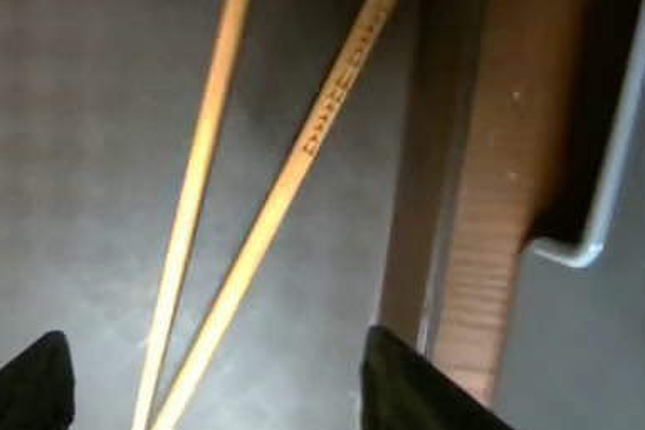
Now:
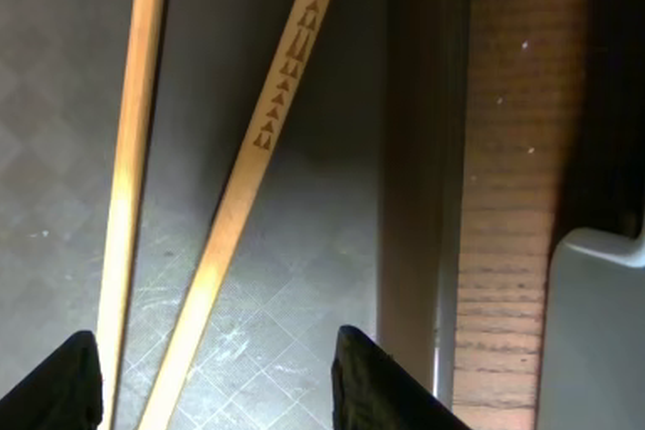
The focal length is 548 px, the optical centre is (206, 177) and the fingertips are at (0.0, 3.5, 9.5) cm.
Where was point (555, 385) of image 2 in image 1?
[514, 356]
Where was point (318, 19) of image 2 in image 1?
[362, 59]
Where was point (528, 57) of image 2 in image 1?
[518, 105]
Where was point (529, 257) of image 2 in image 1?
[502, 256]
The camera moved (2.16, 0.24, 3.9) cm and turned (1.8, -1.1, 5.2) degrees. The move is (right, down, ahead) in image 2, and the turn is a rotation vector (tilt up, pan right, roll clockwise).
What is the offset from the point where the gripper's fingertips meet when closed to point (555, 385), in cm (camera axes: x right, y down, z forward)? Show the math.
In image 1: (514, 356)
Lens distortion: small
Corrected for the turn = (514, 356) rotated by (-1.8, 1.1, -5.2) degrees = (547, 347)
Parallax in y = 347 − 385 = -38 px
Pixels from centre = 347 − 177 = 170 px
Depth = (focal length × move down − pixels from centre × move ahead) ÷ parallax = (548 × 0.24 − 170 × 3.9) ÷ (-38) = (131.52 − 663) ÷ (-38) = -531.48 ÷ (-38) = 14.0 cm
Right of the camera = (x − centre x) × depth ÷ focal length = (555 − 206) × 14.0 ÷ 548 = 8.9 cm
Down from the camera = (y − centre y) × depth ÷ focal length = (385 − 177) × 14.0 ÷ 548 = 5.3 cm
Offset = (right, down, depth) − fingertips = (8.9, 5.3, 14.0) − (0.0, 3.5, 9.5) = (8.9, 1.8, 4.5) cm
If I closed now, would that point be between the fingertips? no
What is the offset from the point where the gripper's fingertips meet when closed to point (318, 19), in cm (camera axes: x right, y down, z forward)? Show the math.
In image 1: (362, 59)
Lens distortion: small
Corrected for the turn = (362, 59) rotated by (-1.8, 1.1, -5.2) degrees = (362, 62)
Parallax in x = 362 − 318 = 44 px
Pixels from centre = 362 − 206 = 156 px
Depth = (focal length × move right − pixels from centre × move ahead) ÷ parallax = (548 × 2.16 − 156 × 3.9) ÷ 44 = (1183.68 − 608.4) ÷ 44 = 575.28 ÷ 44 = 13.1 cm
Right of the camera = (x − centre x) × depth ÷ focal length = (318 − 206) × 13.1 ÷ 548 = 2.7 cm
Down from the camera = (y − centre y) × depth ÷ focal length = (19 − 177) × 13.1 ÷ 548 = -3.8 cm
Offset = (right, down, depth) − fingertips = (2.7, -3.8, 13.1) − (0.0, 3.5, 9.5) = (2.7, -7.3, 3.6) cm
If I closed now, would that point be between the fingertips? no
